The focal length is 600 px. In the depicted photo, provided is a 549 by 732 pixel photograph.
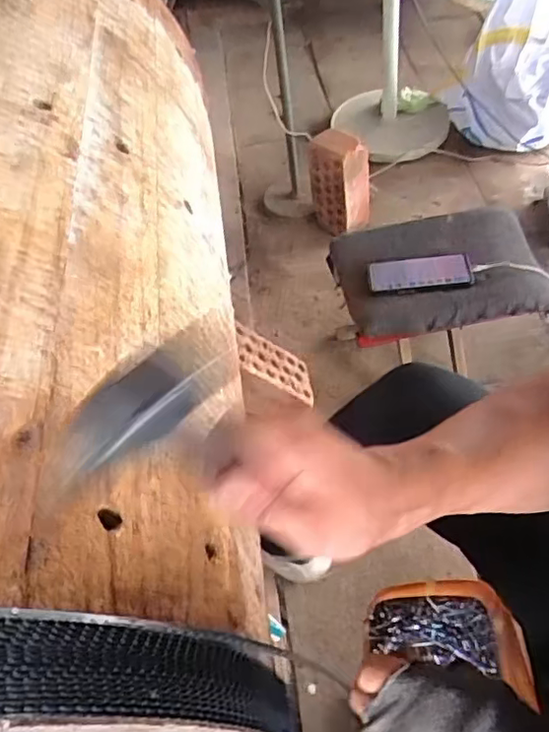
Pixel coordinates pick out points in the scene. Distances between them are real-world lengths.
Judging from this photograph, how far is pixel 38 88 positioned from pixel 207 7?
1773 mm

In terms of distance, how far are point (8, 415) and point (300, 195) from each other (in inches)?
46.70

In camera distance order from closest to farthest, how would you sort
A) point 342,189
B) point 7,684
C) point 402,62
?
point 7,684 → point 342,189 → point 402,62

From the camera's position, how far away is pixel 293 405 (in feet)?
3.460

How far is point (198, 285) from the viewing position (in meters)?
0.640

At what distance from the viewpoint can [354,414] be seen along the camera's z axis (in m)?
0.617

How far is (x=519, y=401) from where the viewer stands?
0.424 m

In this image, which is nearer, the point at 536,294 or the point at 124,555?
the point at 124,555

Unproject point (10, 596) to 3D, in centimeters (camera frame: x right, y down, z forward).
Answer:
(-13.3, 11.6, 30.8)

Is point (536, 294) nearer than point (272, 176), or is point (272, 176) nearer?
point (536, 294)

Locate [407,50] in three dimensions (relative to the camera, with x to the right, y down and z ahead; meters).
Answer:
(0.421, -0.993, 1.875)

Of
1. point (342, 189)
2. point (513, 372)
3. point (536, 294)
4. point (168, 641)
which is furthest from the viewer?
point (342, 189)

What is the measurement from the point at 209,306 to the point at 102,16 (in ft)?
1.441

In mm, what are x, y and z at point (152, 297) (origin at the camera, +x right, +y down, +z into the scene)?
(-107, -61, 535)

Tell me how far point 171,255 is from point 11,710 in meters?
0.418

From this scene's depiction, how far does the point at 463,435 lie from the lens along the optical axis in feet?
1.309

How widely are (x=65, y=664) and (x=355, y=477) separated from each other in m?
0.177

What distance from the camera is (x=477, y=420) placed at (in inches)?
16.30

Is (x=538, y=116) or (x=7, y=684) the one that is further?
(x=538, y=116)

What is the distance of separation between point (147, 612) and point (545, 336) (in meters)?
1.032

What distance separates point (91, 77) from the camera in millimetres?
674

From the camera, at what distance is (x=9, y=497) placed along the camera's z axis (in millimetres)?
339

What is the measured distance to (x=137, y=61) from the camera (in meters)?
0.780
